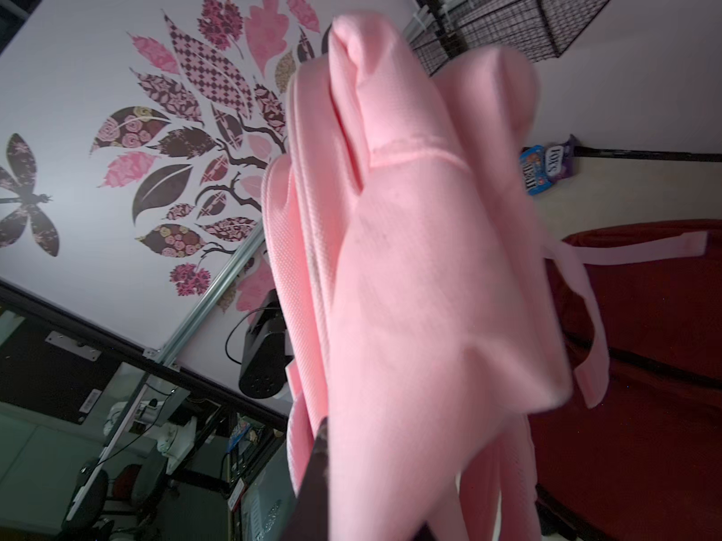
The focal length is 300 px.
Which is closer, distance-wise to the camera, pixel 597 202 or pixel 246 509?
pixel 597 202

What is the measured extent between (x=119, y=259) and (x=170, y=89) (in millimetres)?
339

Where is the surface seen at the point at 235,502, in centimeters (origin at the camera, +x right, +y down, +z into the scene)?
(-37.3, 63.9, 89.6)

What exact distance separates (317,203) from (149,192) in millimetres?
681

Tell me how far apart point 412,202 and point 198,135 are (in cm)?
68.8

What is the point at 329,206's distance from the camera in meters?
0.084

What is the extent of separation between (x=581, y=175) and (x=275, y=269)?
86.3cm

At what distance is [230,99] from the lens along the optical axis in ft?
2.003

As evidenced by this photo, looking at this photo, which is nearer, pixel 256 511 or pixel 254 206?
pixel 254 206

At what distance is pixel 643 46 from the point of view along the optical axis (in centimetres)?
51.7

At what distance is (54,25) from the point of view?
46.5 cm

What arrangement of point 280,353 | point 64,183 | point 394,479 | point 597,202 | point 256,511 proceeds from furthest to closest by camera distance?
1. point 256,511
2. point 597,202
3. point 64,183
4. point 280,353
5. point 394,479

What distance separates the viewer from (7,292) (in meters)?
0.536

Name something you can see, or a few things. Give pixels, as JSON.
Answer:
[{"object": "pink backpack", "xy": [418, 281]}, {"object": "red backpack", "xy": [676, 352]}]

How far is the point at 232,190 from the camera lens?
26.31 inches

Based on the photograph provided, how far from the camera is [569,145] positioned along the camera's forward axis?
771 mm

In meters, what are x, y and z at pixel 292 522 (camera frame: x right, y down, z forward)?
(-0.014, 0.047, 0.061)

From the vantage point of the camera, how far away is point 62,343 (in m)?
0.640
